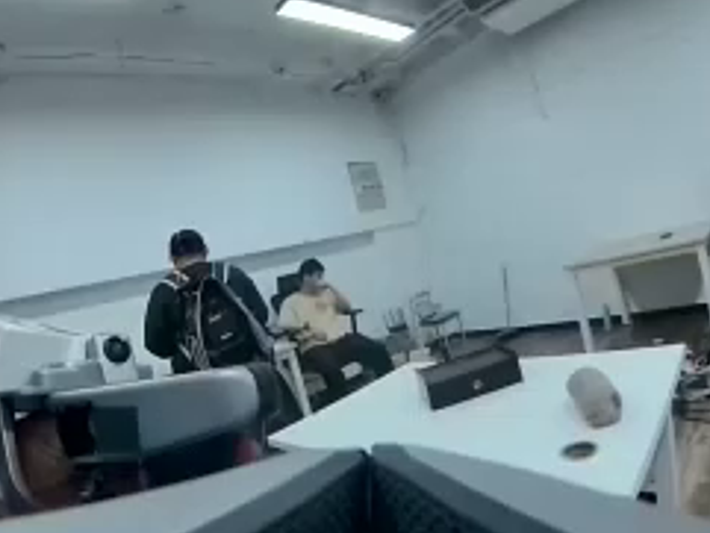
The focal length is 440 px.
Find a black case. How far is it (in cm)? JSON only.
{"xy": [469, 375], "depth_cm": 103.9}
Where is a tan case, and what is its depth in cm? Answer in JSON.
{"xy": [590, 393], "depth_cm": 73.5}
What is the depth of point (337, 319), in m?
3.65
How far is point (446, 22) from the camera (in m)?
4.02
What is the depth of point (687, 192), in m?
3.23
